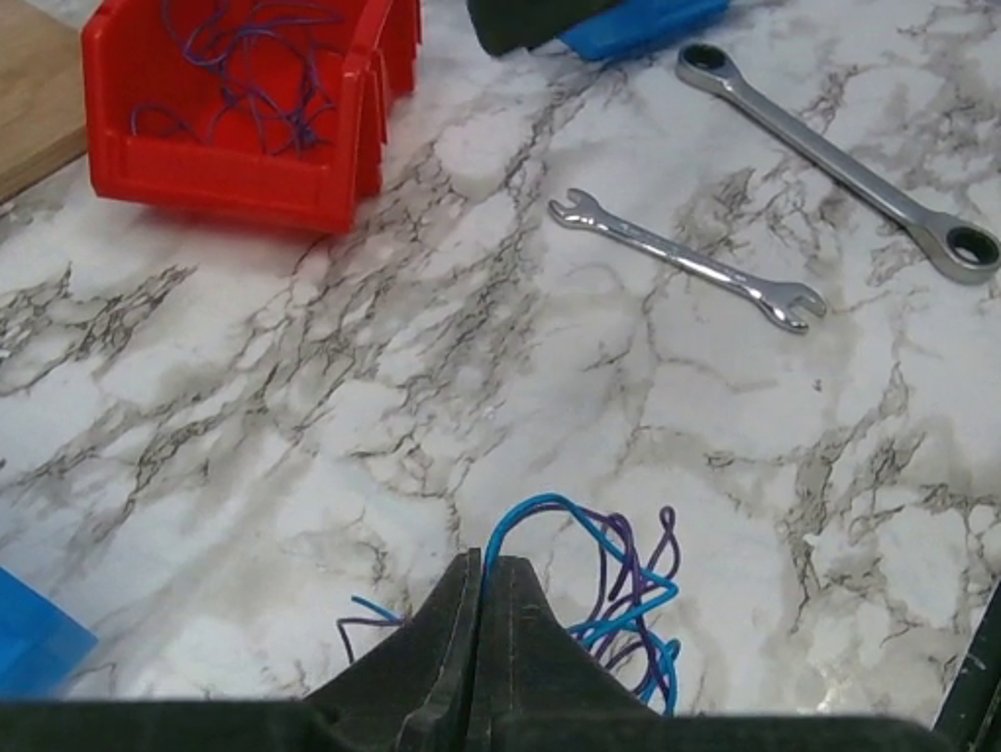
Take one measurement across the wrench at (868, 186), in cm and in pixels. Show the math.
Actual size ≈ 22.6 cm
Edges: (678, 57), (995, 272)
Apparent size = √((995 - 678)² + (272 - 57)²) = 383 px
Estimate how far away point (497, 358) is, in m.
0.353
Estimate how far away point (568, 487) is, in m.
0.322
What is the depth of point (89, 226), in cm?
37.2
